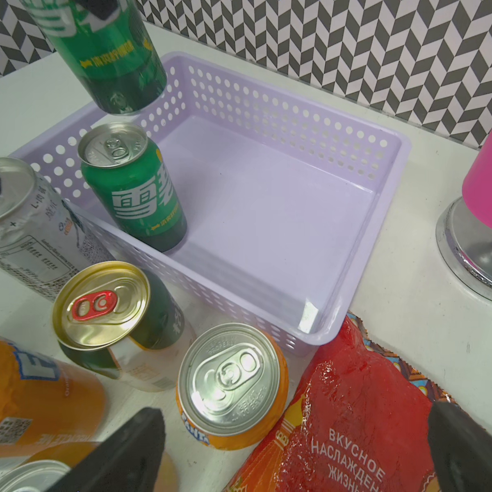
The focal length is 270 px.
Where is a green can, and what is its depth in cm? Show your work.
Location: (123, 168)
Endpoints: (105, 208), (164, 165)
Apparent span = √((164 − 105)² + (208 − 165)²) = 73 px
True span ≈ 6.2 cm
Distance from the camera = focal length × true span ÷ apparent span = 270 × 6.2 ÷ 73 = 22.9 cm
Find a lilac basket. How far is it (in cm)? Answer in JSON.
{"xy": [284, 171], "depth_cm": 37.6}
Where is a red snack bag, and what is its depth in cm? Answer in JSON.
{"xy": [347, 439], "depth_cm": 19.6}
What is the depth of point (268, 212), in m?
0.342
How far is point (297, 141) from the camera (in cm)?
36.4
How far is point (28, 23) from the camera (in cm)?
51.0
